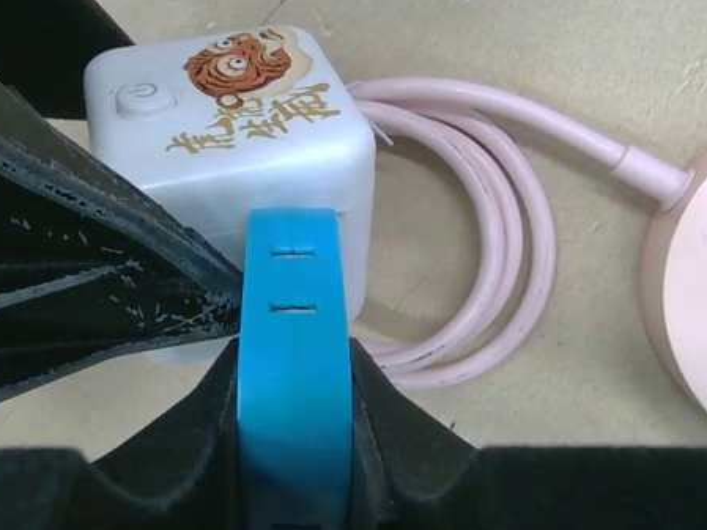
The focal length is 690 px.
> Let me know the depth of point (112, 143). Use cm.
Depth: 12.8 cm.
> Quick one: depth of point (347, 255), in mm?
About 145 mm.
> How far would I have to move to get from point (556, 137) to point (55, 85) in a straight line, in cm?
roughly 14.5 cm
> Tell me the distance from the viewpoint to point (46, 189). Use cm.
Somewhere near 9.3 cm.
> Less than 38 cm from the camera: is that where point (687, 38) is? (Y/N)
Y
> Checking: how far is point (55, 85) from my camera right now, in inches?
It's roughly 6.7 in from the lens.
